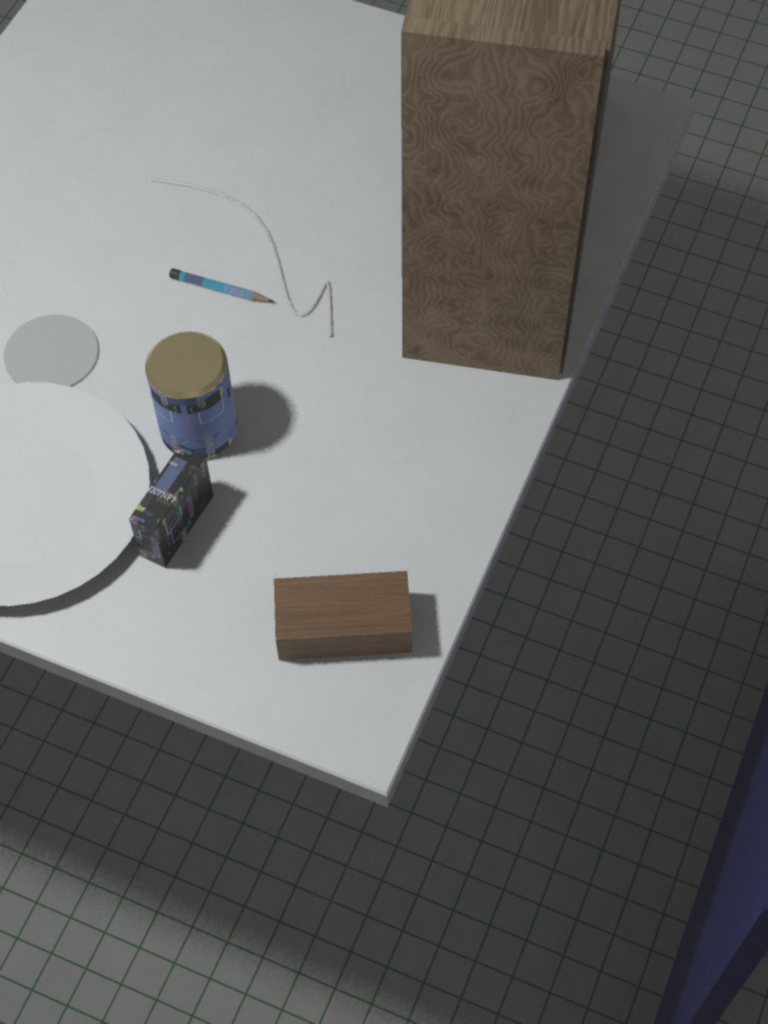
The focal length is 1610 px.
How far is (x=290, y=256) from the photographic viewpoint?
164.1 cm

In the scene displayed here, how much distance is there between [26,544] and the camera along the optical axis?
4.822 feet

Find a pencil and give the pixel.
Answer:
(217,285)

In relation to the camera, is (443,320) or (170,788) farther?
(170,788)

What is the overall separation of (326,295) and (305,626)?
0.392 meters

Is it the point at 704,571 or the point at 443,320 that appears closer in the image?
the point at 443,320

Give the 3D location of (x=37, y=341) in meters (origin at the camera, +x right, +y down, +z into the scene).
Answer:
(-0.341, -0.168, 1.586)

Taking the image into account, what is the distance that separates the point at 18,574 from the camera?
1449mm

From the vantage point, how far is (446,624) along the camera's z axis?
4.685 ft

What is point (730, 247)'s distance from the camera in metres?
2.736

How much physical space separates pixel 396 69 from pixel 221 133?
21.0cm

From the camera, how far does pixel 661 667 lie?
234.2cm

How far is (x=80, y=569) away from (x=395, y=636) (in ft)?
0.960

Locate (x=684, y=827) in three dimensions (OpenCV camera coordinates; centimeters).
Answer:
(41.4, 43.5, 222.0)

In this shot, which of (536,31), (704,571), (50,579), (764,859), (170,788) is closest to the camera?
(536,31)

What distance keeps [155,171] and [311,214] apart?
0.177 m

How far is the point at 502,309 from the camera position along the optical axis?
148.1 cm

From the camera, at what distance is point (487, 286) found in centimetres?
145.6
